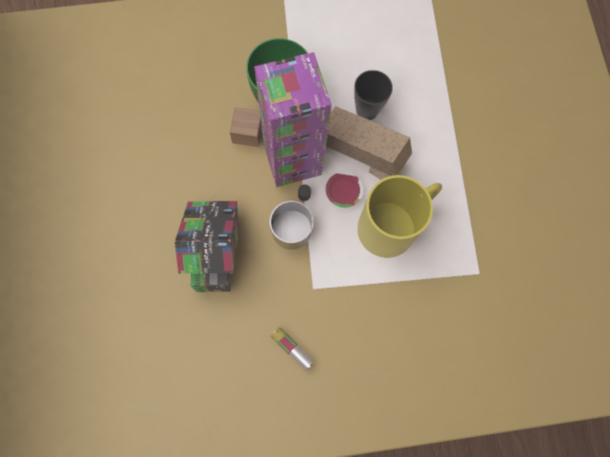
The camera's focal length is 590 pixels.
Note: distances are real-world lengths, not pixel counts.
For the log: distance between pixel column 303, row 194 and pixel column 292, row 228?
0.050 m

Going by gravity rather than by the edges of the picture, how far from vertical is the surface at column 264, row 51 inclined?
4 deg

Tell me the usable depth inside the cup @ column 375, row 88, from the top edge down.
0.066 m

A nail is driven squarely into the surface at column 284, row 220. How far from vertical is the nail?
0 deg

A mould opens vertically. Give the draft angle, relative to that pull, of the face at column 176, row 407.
90 deg

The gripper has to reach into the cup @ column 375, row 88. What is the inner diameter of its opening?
0.050 m

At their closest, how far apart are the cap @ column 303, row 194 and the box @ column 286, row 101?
0.013 m

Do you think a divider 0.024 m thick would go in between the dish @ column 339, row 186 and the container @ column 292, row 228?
yes

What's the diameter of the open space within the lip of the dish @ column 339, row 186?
0.046 m

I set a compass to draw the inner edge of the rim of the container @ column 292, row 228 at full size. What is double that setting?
0.056 m

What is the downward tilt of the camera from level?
75 deg

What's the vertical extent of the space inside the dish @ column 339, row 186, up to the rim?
0.009 m

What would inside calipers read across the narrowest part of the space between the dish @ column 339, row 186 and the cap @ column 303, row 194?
0.021 m

